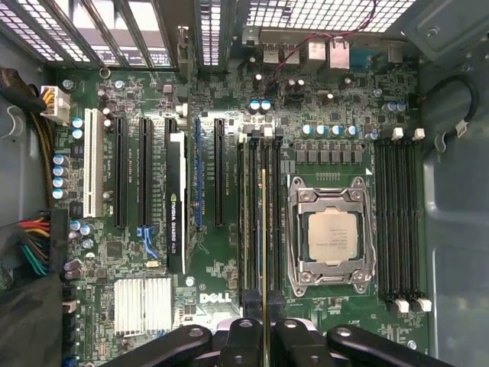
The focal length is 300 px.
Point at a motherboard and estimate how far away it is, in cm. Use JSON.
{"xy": [211, 187], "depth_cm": 25.8}
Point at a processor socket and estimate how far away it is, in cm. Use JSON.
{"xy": [330, 245], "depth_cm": 25.8}
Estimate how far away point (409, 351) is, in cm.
9.6
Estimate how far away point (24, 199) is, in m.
0.218
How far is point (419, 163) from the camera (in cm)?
27.8
